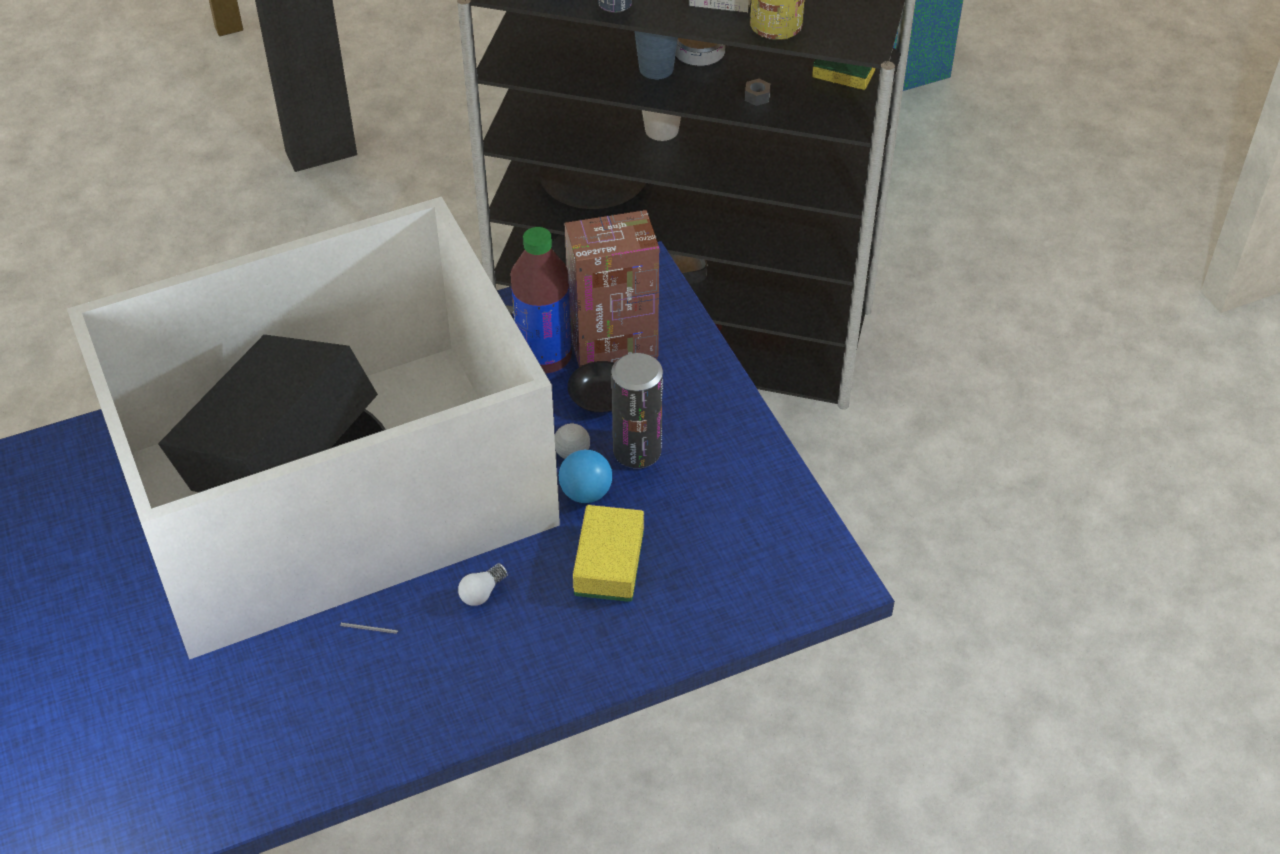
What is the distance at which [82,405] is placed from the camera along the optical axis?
3.167 metres

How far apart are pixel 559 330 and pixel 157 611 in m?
0.527

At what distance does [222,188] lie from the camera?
356.0cm

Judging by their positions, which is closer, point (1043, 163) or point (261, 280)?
point (261, 280)

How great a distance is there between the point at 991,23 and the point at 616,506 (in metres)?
2.452

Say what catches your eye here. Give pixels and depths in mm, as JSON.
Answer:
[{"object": "box", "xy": [613, 286], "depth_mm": 1886}]

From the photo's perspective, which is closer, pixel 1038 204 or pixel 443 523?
pixel 443 523

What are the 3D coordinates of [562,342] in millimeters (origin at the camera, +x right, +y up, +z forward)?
(-87, 95, 1950)

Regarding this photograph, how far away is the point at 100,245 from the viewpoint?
3.448 m

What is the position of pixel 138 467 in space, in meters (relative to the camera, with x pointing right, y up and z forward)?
(-0.545, -0.044, 1.880)

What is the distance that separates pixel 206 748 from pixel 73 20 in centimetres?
274.1

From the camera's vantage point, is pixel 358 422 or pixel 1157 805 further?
pixel 1157 805

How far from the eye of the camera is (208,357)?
1.845m

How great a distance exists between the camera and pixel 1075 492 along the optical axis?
3030mm

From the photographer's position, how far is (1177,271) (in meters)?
3.395

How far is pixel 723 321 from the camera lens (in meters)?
3.084

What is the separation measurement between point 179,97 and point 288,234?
528mm

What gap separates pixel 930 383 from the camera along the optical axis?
3.200 meters
